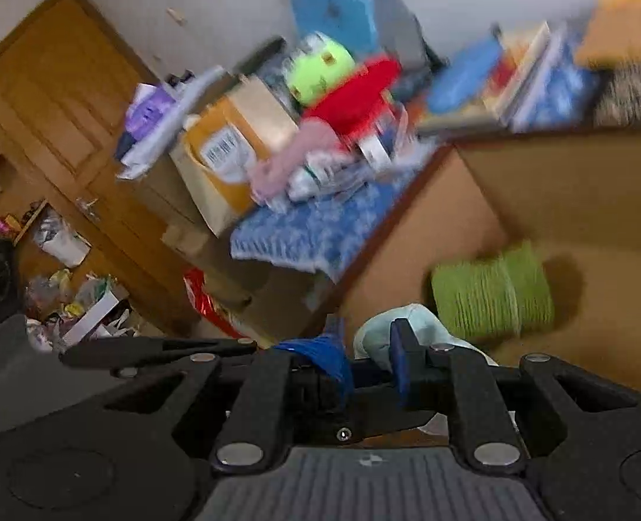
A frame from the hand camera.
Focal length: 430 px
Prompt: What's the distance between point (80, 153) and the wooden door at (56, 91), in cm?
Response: Approx. 37.7 cm

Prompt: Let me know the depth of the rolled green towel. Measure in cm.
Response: Approx. 25.2 cm

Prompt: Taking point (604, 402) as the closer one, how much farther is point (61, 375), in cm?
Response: Approx. 7.7 cm

